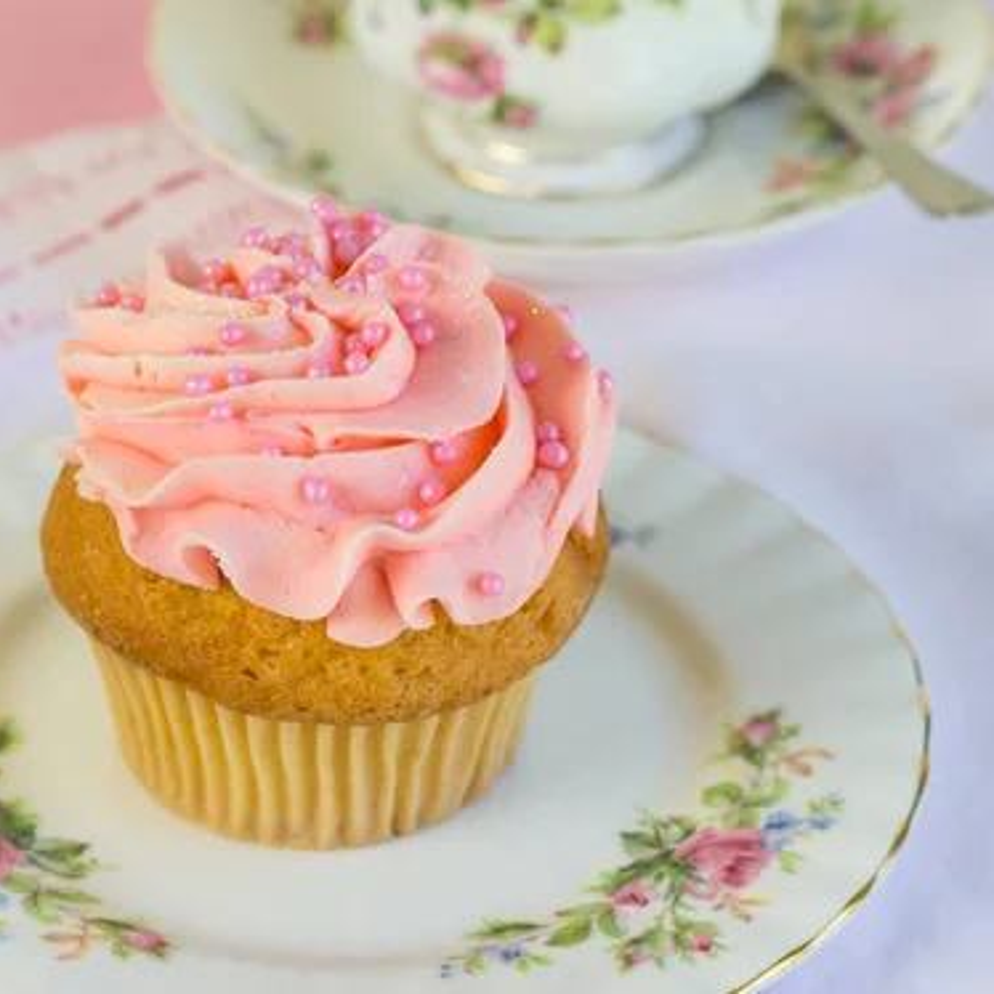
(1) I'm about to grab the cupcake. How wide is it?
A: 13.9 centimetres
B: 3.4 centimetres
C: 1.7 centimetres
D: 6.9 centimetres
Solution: D: 6.9 centimetres
